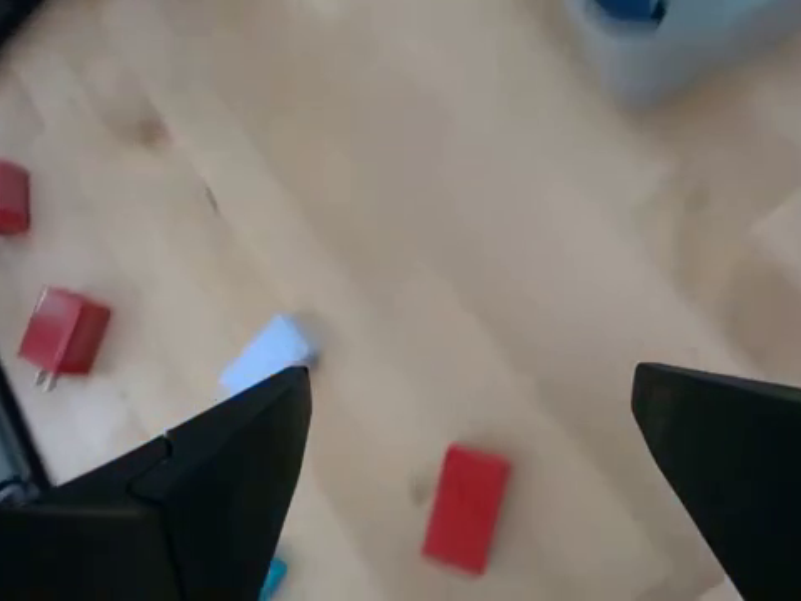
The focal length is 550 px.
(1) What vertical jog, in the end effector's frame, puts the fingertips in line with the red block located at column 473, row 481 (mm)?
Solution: It's 138 millimeters down.
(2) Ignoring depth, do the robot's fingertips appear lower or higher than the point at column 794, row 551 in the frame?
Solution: The robot's fingertips are higher in the frame.
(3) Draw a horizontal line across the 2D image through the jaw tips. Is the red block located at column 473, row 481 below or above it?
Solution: In the 2D image, the red block located at column 473, row 481 is below the jaw tips.
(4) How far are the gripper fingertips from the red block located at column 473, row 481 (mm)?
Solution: Close to 200 millimeters.
